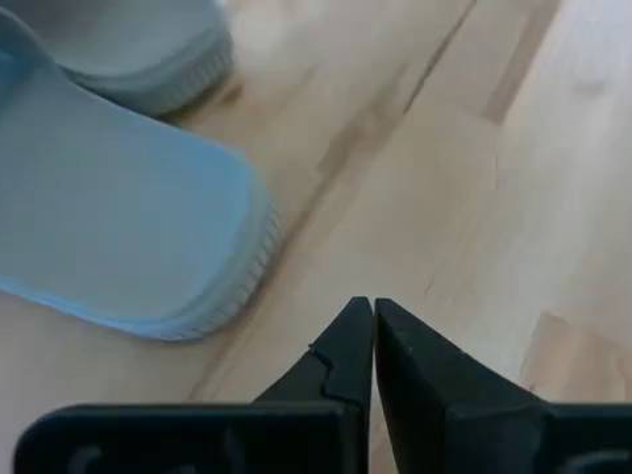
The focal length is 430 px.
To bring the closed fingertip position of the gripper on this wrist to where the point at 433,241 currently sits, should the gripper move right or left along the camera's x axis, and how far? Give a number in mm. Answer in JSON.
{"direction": "right", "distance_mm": 35}

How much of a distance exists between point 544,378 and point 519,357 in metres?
0.011

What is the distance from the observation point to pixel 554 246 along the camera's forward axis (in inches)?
6.76

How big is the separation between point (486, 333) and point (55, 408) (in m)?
0.160

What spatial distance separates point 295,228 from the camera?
18.3cm

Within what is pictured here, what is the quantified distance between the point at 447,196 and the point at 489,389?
136 millimetres

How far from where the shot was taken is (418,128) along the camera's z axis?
0.204 meters

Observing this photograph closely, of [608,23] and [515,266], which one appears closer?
[515,266]

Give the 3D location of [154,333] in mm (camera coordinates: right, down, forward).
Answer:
(-55, 33, 147)

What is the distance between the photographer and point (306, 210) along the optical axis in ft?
0.614

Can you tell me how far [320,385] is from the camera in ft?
0.203

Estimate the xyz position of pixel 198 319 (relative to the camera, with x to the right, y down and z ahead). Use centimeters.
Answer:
(-4.0, 2.8, 14.5)

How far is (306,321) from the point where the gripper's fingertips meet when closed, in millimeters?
60

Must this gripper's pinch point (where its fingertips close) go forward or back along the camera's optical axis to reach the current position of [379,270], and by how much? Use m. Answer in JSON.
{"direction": "forward", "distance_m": 0.063}

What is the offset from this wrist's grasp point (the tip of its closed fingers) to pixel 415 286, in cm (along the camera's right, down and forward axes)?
(2.5, -0.1, 5.9)

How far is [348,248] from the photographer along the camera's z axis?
177 mm

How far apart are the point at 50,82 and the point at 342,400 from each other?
20.4 cm

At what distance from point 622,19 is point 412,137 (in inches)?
5.84

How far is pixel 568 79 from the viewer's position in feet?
0.698

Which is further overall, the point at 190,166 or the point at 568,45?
the point at 568,45

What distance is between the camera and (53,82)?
0.194 metres

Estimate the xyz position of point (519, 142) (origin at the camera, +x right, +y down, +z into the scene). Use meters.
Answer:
(0.096, -0.044, 0.197)

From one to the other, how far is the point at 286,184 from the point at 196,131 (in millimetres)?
56

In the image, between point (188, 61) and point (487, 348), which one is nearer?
point (487, 348)

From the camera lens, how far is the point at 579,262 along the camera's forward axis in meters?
0.168
